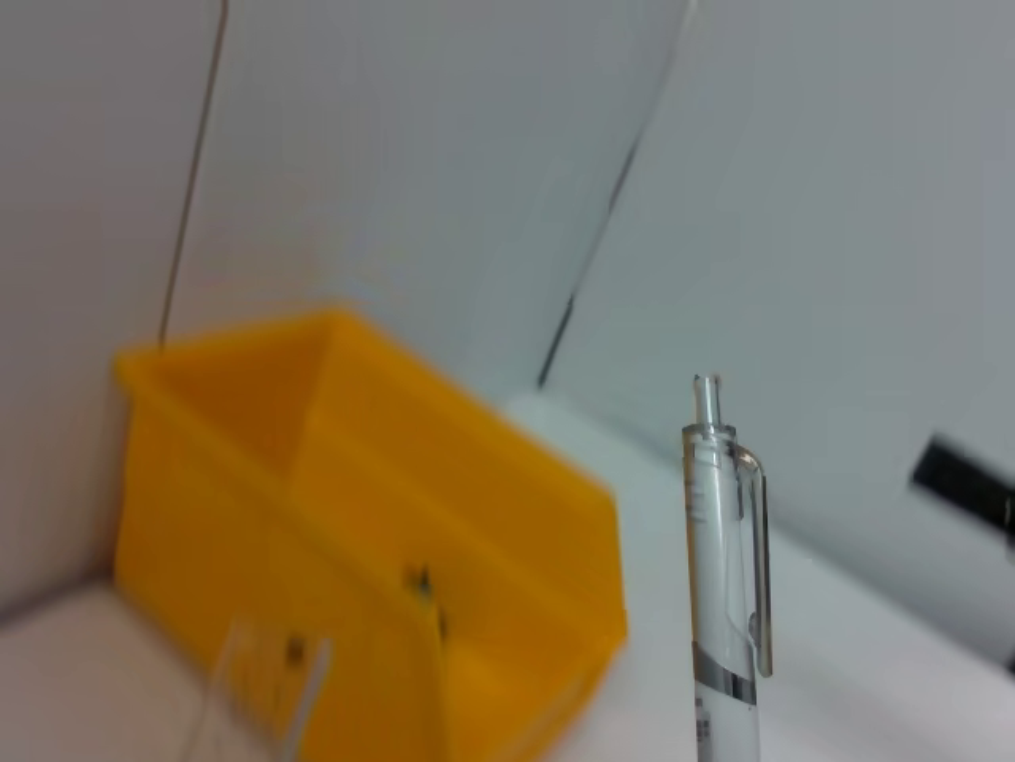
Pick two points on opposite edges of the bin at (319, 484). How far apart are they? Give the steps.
True span ~ 24.3 cm
Edges: (130, 395), (578, 710)
Span in the image = sqrt((578 - 130)**2 + (710 - 395)**2) = 548 px
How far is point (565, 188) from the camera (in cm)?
66.9
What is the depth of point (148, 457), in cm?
41.8
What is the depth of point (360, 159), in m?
0.473
